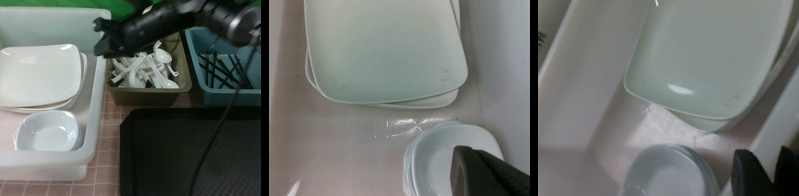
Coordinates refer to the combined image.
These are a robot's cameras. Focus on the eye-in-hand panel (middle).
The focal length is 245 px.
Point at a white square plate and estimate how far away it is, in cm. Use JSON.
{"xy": [383, 49], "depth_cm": 40.0}
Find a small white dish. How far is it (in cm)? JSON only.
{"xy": [434, 163], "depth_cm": 33.5}
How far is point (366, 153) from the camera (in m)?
0.365
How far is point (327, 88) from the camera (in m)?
0.354
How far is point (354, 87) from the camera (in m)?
0.367
